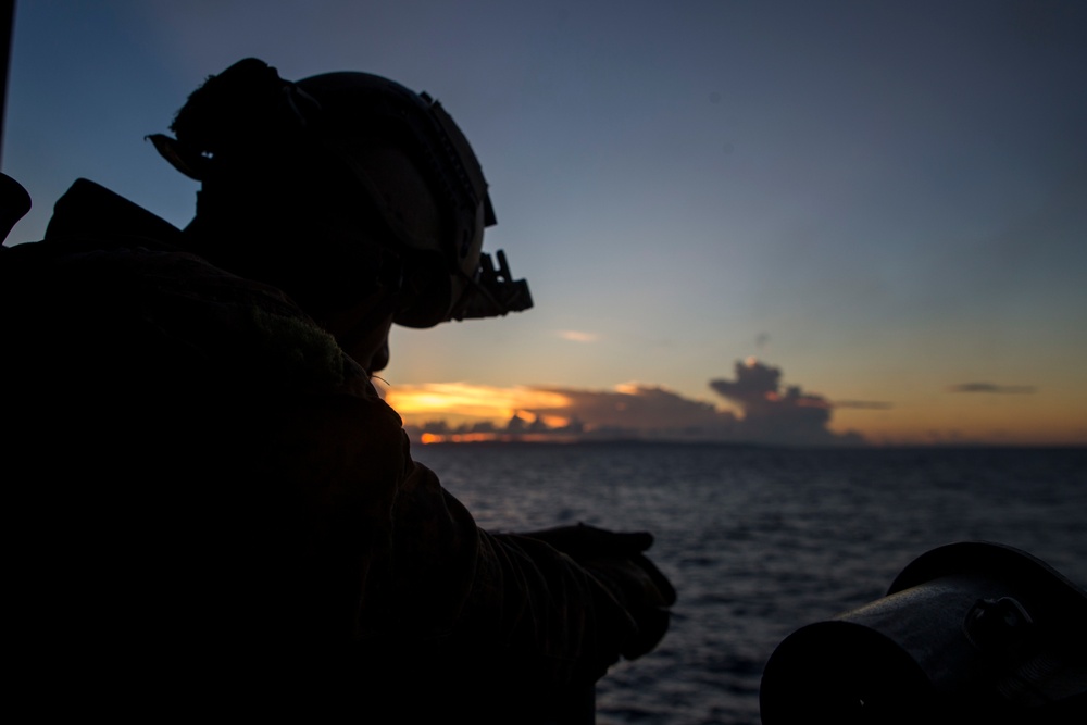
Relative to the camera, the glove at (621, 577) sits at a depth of 65.4 cm.
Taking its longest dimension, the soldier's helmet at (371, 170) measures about 34.3 cm.
